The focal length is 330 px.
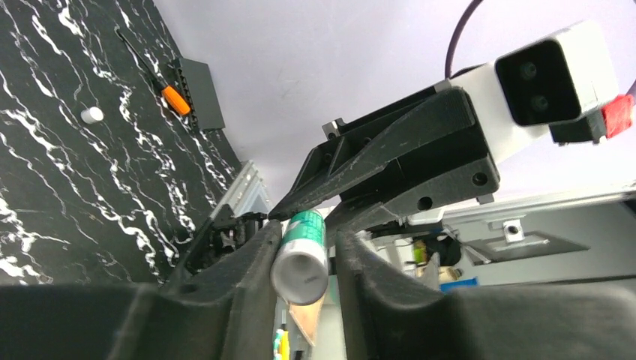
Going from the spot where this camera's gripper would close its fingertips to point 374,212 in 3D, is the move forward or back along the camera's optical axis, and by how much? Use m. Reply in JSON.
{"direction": "forward", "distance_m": 0.030}

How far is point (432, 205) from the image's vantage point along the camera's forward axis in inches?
7.36

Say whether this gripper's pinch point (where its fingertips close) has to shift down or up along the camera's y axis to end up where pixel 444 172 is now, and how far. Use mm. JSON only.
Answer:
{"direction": "up", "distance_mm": 24}

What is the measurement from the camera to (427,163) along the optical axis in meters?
0.200

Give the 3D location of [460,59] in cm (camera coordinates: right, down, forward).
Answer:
(30.0, -24.9, 64.9)

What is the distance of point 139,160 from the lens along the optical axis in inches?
22.35

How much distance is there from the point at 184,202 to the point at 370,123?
0.538 meters

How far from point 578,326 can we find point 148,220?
2.016 ft

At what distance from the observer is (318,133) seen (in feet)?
2.730

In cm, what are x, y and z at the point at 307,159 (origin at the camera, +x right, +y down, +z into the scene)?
(-0.3, -1.6, 21.8)

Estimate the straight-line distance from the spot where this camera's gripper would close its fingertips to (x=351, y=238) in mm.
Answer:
41

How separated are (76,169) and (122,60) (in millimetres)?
233

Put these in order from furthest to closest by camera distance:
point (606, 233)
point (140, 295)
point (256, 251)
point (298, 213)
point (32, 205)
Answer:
point (606, 233) > point (32, 205) > point (298, 213) > point (256, 251) > point (140, 295)

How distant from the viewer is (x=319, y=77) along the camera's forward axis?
2.448 ft

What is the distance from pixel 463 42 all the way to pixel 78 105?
2.250ft

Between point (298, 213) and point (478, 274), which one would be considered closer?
point (298, 213)

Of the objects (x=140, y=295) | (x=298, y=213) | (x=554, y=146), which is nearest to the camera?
(x=140, y=295)

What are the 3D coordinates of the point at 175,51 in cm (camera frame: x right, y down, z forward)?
(-30.6, -29.6, 72.2)

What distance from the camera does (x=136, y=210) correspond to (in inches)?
21.32

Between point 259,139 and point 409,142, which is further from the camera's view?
point 259,139

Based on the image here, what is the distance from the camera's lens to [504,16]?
0.591 meters

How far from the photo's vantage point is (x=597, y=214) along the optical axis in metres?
2.962

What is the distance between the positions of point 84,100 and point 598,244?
3.727 meters

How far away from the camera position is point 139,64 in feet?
2.009

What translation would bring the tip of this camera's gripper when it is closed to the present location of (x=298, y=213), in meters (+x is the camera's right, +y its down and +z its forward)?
(-0.005, -0.002, 0.014)
